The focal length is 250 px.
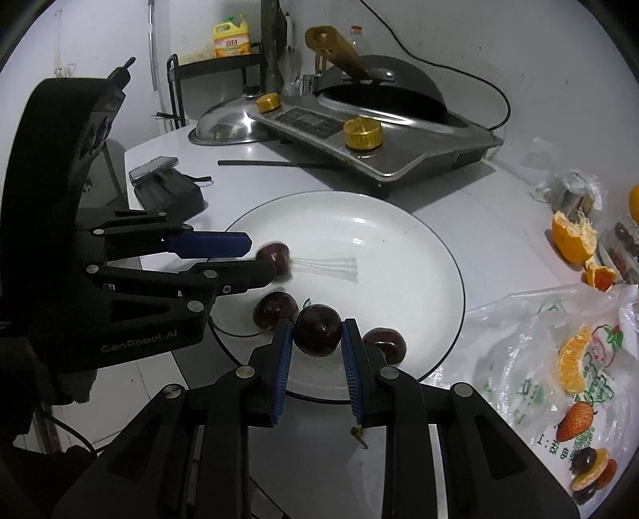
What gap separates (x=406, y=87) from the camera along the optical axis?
0.330 m

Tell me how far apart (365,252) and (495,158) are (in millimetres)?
533

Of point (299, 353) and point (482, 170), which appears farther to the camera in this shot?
point (482, 170)

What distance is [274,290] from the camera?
181mm

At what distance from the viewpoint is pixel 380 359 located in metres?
0.090

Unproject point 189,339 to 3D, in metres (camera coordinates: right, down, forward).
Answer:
(-0.050, 0.031, 0.084)

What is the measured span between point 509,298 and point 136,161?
693 mm

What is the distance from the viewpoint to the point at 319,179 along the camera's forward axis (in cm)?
31.4

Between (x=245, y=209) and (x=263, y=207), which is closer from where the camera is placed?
(x=263, y=207)

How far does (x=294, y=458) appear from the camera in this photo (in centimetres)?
10.6

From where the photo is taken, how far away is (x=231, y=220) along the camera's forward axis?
249 mm

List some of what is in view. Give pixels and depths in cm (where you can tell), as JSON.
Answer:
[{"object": "white plate", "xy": [380, 248], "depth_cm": 21.2}, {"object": "plastic bag", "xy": [559, 379]}, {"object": "blurred dark cherry", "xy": [276, 258]}]

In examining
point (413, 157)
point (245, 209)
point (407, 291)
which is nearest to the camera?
point (407, 291)

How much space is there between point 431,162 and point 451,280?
172mm

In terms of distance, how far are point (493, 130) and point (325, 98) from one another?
43.0 cm

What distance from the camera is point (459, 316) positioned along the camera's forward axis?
5.33 inches

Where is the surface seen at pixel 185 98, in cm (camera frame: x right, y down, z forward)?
(-58.4, -72.6, 80.2)

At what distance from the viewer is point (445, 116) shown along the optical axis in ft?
1.161
